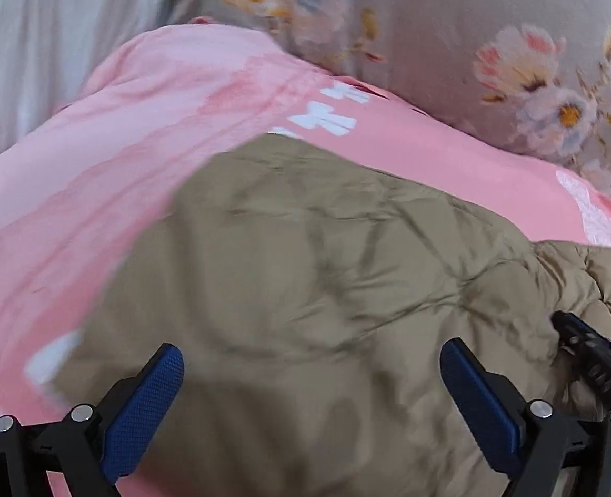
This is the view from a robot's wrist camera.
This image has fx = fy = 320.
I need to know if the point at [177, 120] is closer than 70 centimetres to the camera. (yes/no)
yes

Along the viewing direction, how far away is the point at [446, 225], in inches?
roughly 8.7 inches

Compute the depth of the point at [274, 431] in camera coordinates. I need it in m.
roughly 0.136 metres

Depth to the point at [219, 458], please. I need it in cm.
roughly 12.5 centimetres

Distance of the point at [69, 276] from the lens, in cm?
roughly 19.4 centimetres

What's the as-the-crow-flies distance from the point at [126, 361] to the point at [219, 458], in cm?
roughly 6.8 centimetres

